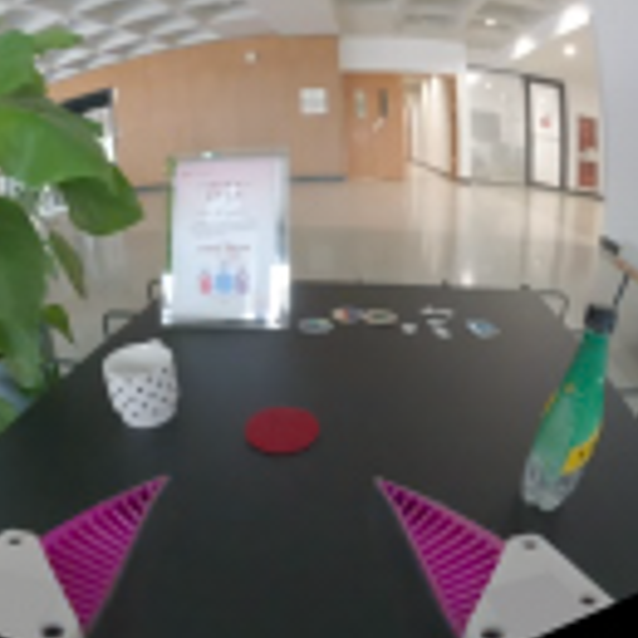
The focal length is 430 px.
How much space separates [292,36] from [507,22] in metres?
3.730

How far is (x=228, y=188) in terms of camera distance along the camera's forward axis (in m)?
0.763

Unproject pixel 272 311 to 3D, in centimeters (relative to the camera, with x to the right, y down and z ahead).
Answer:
(-8.4, -1.4, 77.6)

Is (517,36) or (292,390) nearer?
(292,390)

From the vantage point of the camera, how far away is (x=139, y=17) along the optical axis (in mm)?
4456

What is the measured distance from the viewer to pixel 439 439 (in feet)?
1.586

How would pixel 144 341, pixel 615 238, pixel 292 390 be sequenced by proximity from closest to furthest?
pixel 292 390, pixel 144 341, pixel 615 238

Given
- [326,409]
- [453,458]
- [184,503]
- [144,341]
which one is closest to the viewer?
[184,503]

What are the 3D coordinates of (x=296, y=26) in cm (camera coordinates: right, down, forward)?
(-21.7, -472.9, 577.9)

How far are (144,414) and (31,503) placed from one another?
0.180 metres

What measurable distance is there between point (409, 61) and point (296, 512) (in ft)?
25.610

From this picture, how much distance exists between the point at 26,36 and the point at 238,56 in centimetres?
731.5

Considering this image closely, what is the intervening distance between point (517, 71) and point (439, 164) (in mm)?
2444

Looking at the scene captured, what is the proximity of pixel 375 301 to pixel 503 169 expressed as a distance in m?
7.080

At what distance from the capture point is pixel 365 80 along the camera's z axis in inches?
260.56

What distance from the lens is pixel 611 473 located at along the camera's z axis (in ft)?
1.295

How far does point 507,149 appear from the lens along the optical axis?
259.45 inches

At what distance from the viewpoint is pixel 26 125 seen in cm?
48.6

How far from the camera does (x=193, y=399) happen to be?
21.91 inches

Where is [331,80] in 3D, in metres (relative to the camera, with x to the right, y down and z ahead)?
(0.308, -4.060, 6.550)

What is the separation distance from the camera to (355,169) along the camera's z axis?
7.176m

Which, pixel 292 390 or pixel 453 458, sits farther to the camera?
pixel 292 390

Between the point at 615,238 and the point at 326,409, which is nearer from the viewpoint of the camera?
the point at 326,409
